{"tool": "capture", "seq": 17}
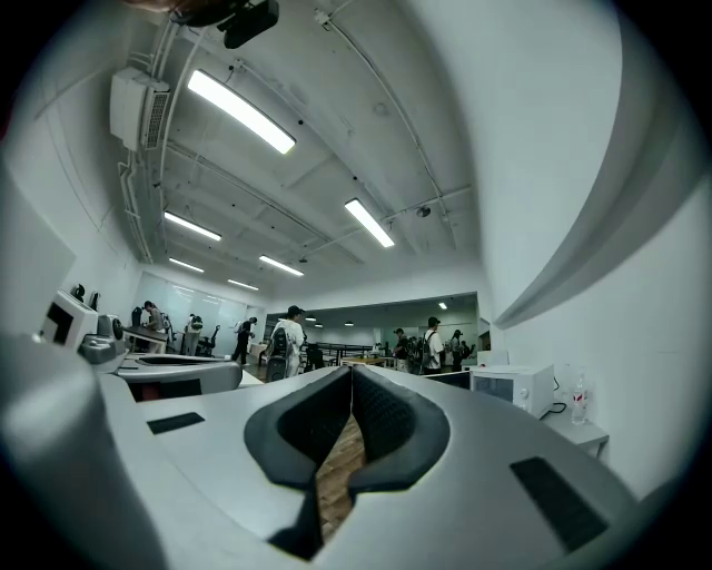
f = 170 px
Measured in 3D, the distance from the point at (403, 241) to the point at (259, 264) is 5.00 meters.
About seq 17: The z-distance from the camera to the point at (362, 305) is 4.23 meters.
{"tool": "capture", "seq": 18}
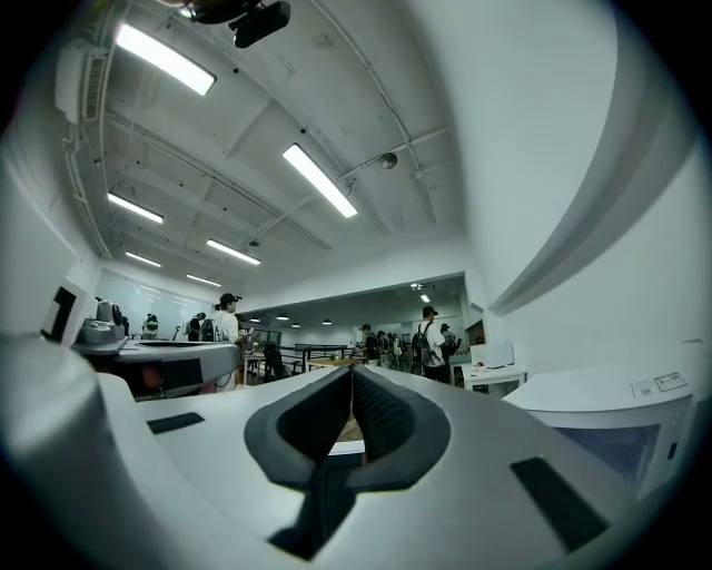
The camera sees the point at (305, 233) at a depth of 3.32 meters.
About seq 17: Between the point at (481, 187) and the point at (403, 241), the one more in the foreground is the point at (481, 187).
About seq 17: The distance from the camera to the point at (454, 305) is 5.48 meters.
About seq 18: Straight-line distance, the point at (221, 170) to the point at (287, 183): 1.06 meters.
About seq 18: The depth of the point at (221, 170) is 1.87 meters.
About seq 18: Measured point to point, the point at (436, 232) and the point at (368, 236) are 1.35 meters apart.
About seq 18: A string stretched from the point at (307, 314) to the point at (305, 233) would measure 3.01 meters.
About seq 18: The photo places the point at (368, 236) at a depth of 3.42 meters.
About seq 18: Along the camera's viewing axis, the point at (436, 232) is 2.67 meters out.
